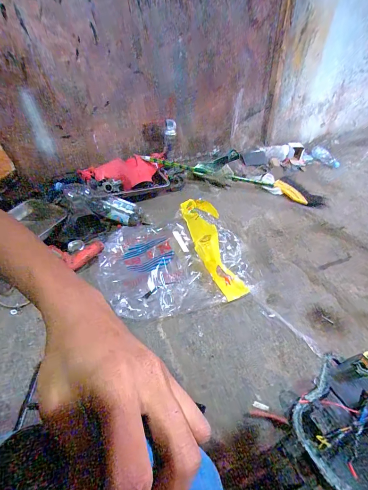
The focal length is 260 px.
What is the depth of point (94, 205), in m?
0.961
